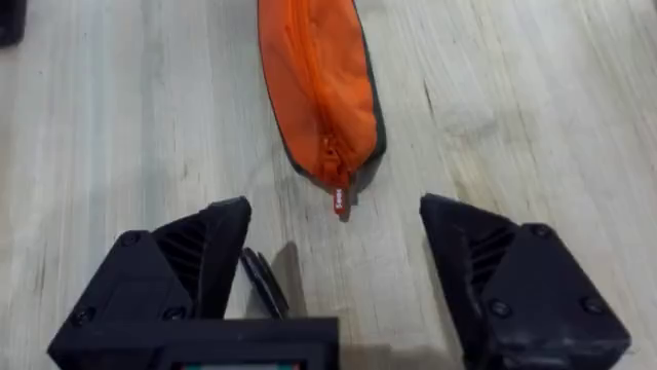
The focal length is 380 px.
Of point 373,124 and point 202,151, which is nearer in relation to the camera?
point 373,124

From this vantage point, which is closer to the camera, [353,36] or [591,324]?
[591,324]

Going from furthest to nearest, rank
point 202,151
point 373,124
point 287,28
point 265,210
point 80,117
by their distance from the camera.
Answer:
point 80,117 > point 202,151 > point 265,210 > point 373,124 > point 287,28

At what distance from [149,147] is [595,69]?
0.374m

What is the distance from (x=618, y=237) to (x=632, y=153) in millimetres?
65

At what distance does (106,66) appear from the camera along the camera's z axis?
361mm

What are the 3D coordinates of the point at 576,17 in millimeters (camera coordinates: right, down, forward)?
(203, -135, 312)

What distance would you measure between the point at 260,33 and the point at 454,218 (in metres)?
0.216

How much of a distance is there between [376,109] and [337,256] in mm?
121

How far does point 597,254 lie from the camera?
0.841 feet

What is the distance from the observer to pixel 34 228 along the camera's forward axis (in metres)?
0.318

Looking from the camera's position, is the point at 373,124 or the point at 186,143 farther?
the point at 186,143

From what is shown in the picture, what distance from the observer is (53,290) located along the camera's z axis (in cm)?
29.9

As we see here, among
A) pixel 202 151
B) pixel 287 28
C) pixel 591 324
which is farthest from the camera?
pixel 202 151

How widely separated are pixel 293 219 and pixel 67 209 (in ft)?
0.649

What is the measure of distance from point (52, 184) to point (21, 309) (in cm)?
10.4

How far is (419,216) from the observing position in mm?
280

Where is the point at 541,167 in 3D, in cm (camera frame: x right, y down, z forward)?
(15.5, -0.9, 27.9)

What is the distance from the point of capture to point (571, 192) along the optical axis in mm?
271

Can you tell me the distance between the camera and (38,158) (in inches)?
13.33

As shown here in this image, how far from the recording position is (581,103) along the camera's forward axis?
11.40 inches

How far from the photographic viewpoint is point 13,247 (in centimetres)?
31.5

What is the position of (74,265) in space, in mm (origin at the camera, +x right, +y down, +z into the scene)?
(-209, 70, 303)
